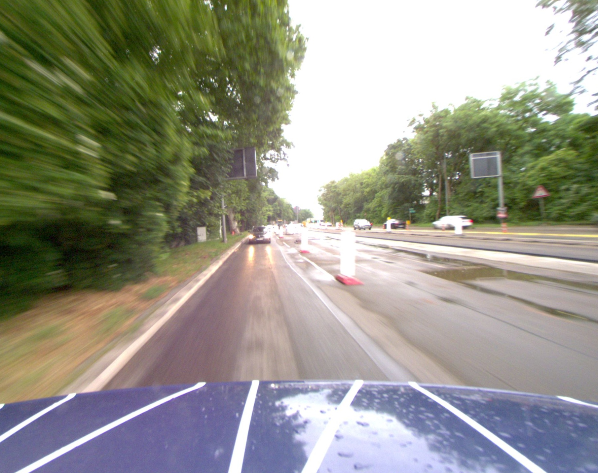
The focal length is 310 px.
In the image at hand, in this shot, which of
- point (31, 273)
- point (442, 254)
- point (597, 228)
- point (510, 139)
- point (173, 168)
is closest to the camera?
point (31, 273)

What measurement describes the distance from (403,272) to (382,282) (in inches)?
67.5

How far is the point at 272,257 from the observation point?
15.5 meters

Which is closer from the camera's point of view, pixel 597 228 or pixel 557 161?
pixel 597 228

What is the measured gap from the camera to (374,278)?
9279mm

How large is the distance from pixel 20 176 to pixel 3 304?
328cm

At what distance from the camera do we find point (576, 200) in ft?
89.1

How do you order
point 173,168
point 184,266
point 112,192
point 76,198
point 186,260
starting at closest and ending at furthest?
1. point 76,198
2. point 112,192
3. point 173,168
4. point 184,266
5. point 186,260

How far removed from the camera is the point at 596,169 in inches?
1100

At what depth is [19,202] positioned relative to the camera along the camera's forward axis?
2637 millimetres

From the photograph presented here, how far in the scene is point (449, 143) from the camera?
41.3 metres

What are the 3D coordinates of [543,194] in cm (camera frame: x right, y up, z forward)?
(2036, 369, 2943)

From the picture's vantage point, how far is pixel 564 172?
94.9 feet

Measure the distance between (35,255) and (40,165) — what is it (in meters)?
2.67

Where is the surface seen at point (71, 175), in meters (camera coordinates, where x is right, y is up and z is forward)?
(-2.69, 0.71, 3.22)

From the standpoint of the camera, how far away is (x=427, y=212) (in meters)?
48.7

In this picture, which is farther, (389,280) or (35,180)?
(389,280)

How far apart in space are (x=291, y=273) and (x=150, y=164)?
6285 mm

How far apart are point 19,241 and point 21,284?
2.56 metres

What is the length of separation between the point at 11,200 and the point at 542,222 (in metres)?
37.5

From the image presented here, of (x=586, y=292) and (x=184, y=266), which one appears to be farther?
(x=184, y=266)

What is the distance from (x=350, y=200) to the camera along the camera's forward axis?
80.3 m

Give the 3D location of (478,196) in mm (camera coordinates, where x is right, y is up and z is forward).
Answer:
(23624, 5533, 45511)
